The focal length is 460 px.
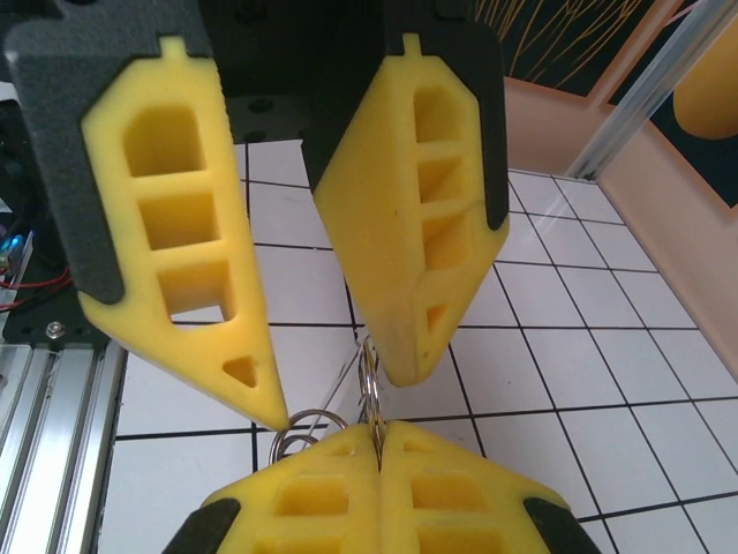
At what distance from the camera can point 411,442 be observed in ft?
0.268

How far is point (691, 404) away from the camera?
1.722 feet

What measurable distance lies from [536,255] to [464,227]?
22.17 inches

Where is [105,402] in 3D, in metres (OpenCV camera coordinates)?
(-0.197, 0.090, 0.339)

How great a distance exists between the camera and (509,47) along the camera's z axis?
2.157 ft

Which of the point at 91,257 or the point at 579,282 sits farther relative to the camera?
the point at 579,282

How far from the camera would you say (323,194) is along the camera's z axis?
0.404 ft

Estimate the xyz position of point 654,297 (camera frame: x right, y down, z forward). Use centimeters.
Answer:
(40.4, 2.2, 63.9)

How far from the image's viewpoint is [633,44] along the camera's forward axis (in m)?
0.684

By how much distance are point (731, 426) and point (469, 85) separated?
0.626 m

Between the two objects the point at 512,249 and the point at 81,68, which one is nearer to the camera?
the point at 81,68

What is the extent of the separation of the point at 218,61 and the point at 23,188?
27.8 cm

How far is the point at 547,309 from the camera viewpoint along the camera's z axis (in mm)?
553

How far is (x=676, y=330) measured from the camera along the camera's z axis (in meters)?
0.606

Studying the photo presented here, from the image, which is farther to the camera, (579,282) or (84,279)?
(579,282)

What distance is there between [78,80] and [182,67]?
14mm

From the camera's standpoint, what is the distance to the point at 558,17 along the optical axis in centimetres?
63.4
